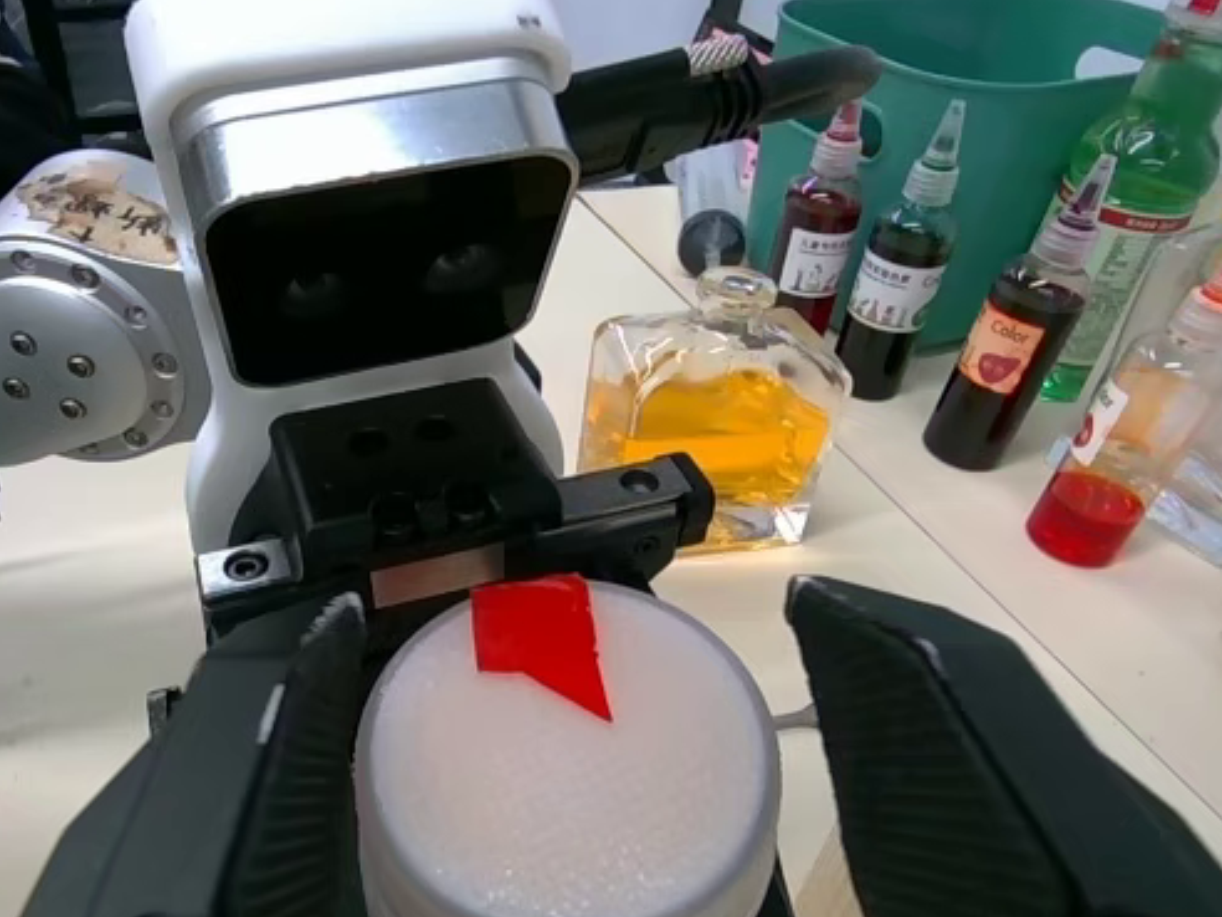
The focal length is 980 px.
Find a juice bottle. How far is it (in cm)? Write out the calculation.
Pixel: (1171, 376)
Edge pixels: (1119, 365), (1202, 419)
Apparent size = √((1202 − 1119)² + (419 − 365)²) = 99 px
Real size ≈ 4.0 cm
Depth = focal length × real size / apparent size = 980 × 4.0 / 99 = 39.6 cm
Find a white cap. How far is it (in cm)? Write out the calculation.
Pixel: (570, 863)
Edge pixels: (358, 821), (776, 821)
Apparent size = 776 − 358 = 418 px
Real size ≈ 4.0 cm
Depth = focal length × real size / apparent size = 980 × 4.0 / 418 = 9.4 cm
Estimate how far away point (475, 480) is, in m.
0.130
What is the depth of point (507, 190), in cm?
10.3
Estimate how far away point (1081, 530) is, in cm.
41.5
